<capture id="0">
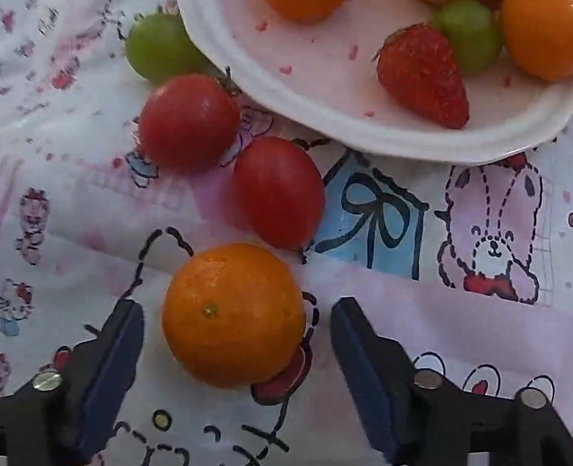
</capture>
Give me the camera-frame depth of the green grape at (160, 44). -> 13.2 centimetres.
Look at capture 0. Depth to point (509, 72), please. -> 13.5 centimetres.
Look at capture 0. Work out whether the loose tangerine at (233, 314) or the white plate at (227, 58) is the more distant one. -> The white plate.
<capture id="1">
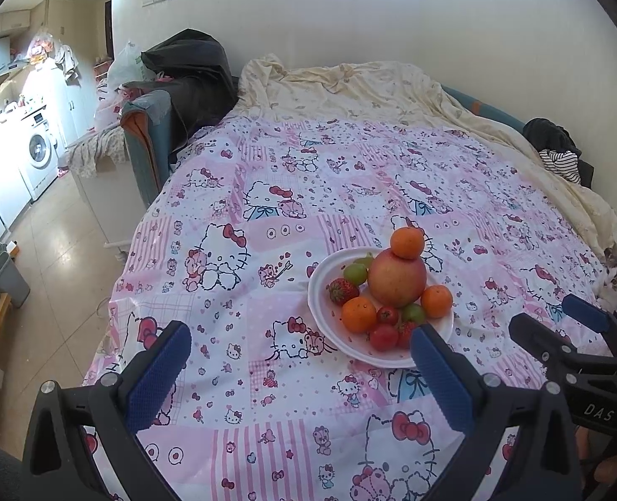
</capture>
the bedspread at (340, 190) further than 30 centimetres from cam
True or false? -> True.
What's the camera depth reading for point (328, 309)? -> 31.8 centimetres.
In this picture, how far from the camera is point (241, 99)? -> 108.1 centimetres.
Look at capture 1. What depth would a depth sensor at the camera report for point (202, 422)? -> 18.3 centimetres.
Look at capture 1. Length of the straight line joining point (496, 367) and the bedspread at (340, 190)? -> 42.5 centimetres.
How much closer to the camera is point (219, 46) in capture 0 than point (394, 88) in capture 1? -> 113.1 centimetres.
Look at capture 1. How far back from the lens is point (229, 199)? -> 42.4 centimetres.
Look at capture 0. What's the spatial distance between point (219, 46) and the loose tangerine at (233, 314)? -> 9.5 centimetres.
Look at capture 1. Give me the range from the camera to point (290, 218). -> 42.1 centimetres.
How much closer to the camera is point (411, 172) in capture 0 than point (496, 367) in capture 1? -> 11.0 centimetres.
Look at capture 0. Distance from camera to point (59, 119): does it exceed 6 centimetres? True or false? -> True.
